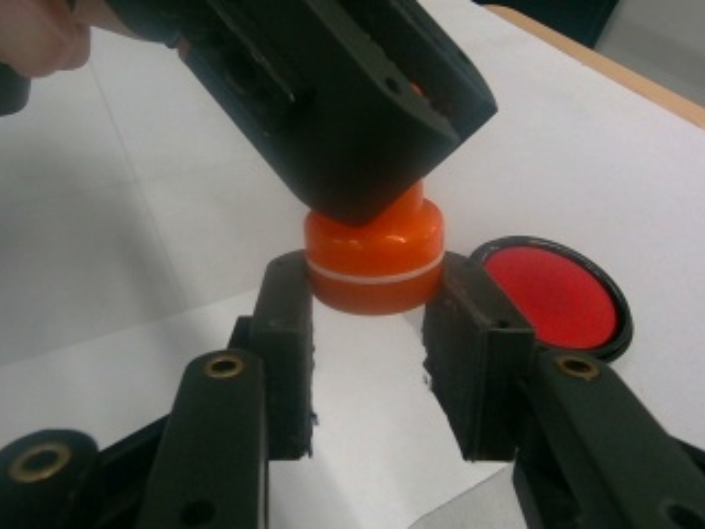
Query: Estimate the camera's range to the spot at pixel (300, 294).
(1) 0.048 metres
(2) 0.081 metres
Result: 2
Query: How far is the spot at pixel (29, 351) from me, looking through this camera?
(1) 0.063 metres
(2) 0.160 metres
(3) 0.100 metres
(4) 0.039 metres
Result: 2
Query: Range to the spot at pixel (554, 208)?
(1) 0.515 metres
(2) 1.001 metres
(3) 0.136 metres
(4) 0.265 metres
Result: 4
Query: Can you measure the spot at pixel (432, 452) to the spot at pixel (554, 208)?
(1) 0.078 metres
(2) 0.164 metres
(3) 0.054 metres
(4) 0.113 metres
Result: 2
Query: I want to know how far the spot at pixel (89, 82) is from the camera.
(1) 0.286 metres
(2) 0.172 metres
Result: 1
